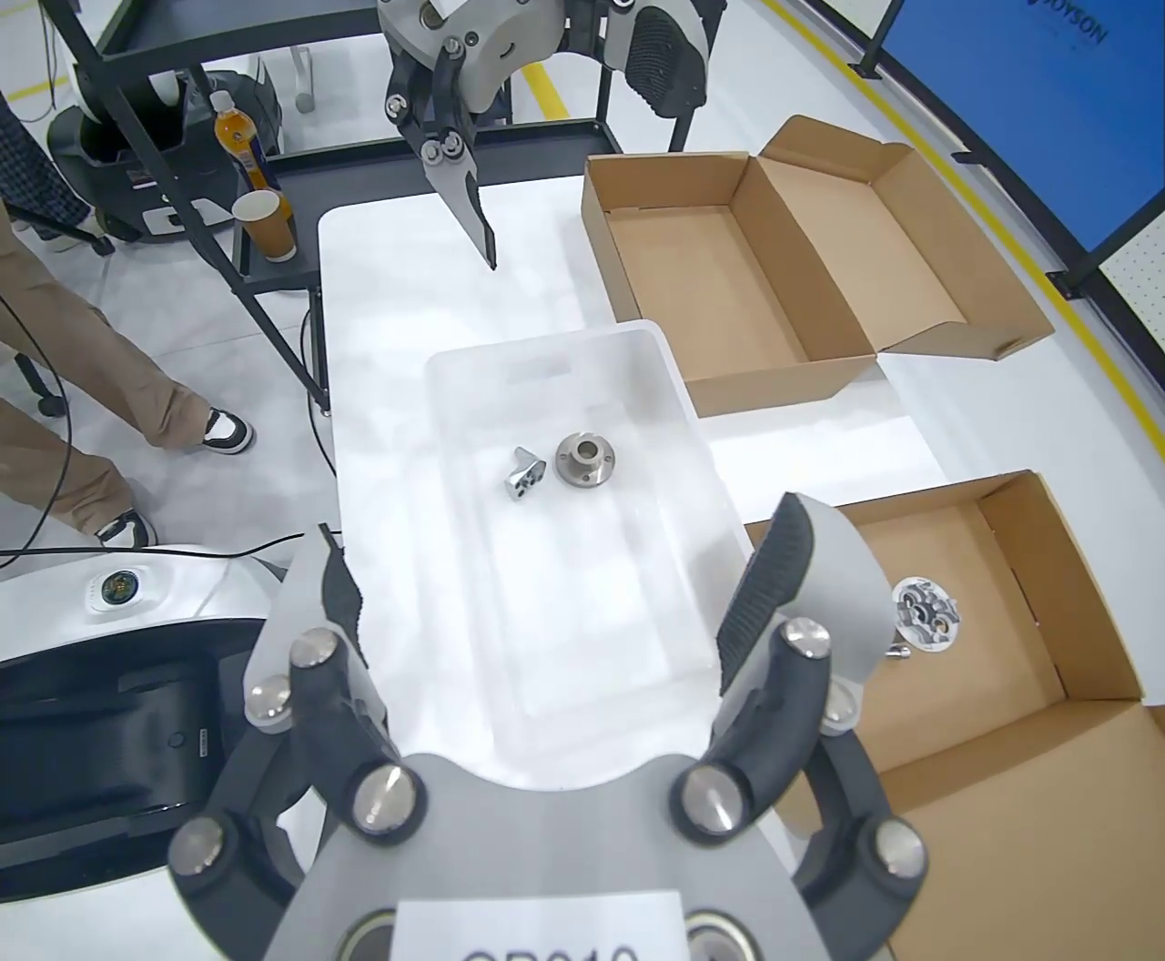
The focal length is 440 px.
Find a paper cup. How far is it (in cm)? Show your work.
Position in the image: (257, 208)
Opposite edges: (251, 192), (277, 262)
Apparent size = sqrt((277 - 251)^2 + (262 - 192)^2) = 75 px
Actual size ≈ 11.5 cm
Depth = focal length * actual size / apparent size = 440 * 11.5 / 75 = 67.5 cm
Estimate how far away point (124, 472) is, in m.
0.925
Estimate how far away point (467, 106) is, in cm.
19.7
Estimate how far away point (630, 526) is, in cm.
39.1
